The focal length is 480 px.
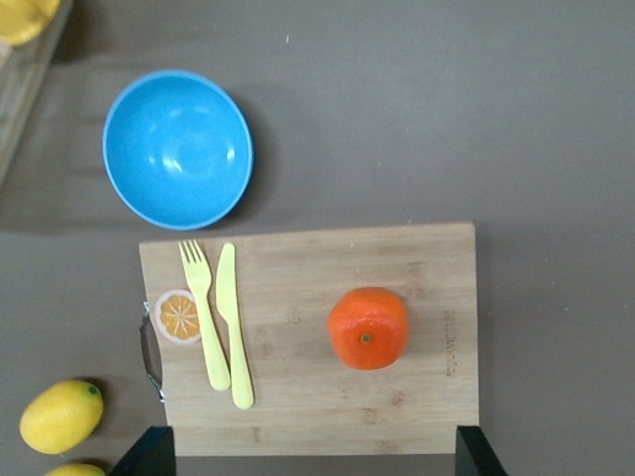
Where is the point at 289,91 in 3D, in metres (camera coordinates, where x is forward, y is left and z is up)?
(0.451, 0.026, 0.136)

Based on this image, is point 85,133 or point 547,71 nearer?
point 547,71

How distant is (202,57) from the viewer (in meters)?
0.458

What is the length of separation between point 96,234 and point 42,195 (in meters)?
0.068

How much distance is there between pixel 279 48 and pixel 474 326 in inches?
12.57

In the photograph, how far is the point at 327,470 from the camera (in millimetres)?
503

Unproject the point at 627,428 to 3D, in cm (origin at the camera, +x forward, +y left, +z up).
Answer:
(44.8, -31.0, -19.1)

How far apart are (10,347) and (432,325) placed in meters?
0.459

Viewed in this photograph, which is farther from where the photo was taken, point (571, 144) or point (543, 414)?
point (543, 414)

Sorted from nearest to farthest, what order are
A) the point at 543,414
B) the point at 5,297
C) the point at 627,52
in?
the point at 627,52 → the point at 543,414 → the point at 5,297

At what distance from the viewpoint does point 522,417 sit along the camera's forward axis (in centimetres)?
46.3

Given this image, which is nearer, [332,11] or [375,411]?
[332,11]

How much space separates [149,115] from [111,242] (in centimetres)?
14.2

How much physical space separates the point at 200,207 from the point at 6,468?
0.406 m

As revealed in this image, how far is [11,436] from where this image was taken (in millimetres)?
555

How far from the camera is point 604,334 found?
17.26 inches

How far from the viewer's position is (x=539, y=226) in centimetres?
43.4

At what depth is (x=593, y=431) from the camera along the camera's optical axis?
1.488ft

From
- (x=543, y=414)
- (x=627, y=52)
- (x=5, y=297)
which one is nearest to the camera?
(x=627, y=52)

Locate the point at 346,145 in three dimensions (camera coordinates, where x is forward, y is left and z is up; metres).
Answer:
(0.450, -0.028, 0.087)

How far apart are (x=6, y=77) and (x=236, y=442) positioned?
1.351 feet

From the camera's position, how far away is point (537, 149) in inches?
16.71

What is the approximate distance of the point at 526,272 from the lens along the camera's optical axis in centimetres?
44.2
